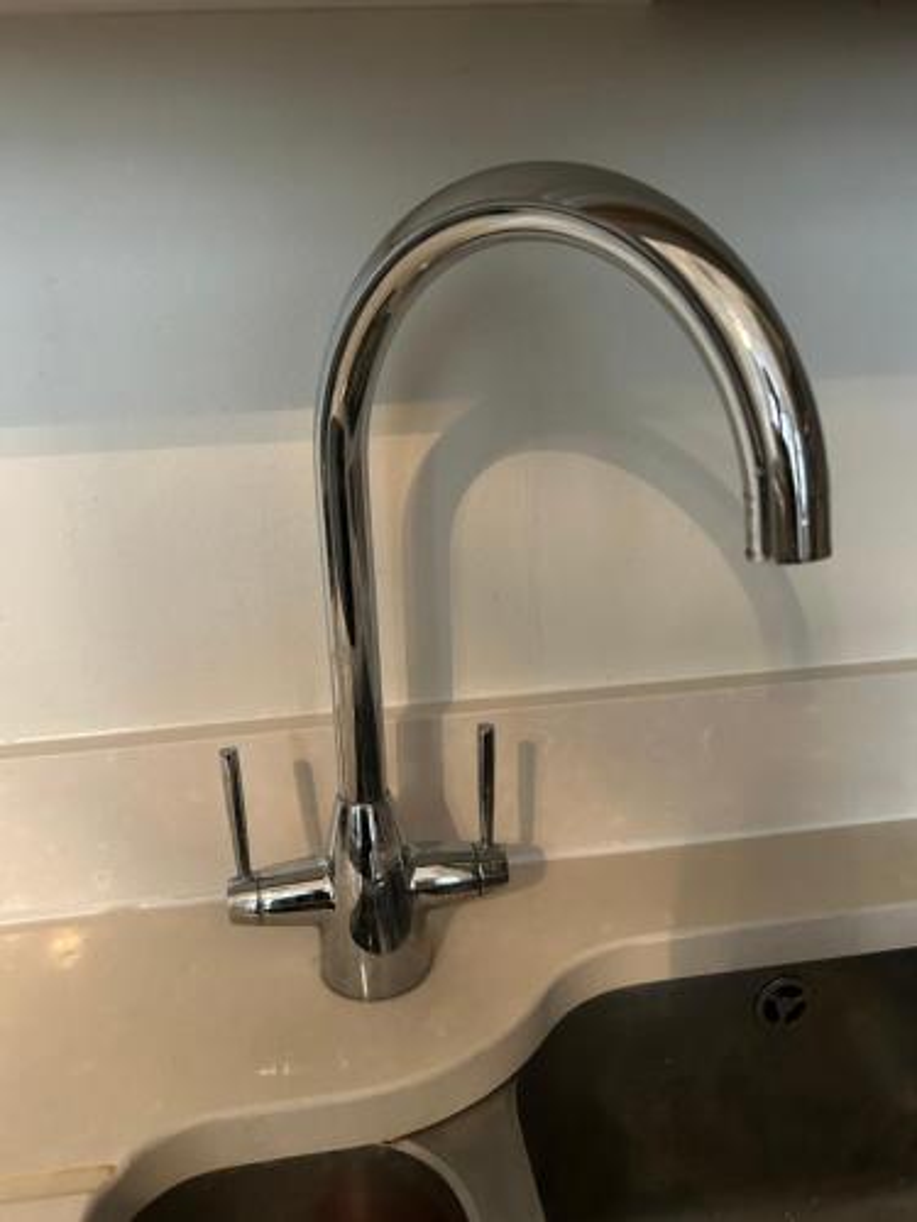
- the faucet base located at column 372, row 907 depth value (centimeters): 79
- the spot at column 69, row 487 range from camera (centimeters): 83
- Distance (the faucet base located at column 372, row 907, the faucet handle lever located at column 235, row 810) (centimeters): 8
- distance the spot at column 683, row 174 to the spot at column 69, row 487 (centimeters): 33
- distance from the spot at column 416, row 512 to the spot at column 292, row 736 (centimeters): 13
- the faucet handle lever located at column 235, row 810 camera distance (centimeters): 80
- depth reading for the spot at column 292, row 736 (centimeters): 87
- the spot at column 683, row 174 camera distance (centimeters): 82
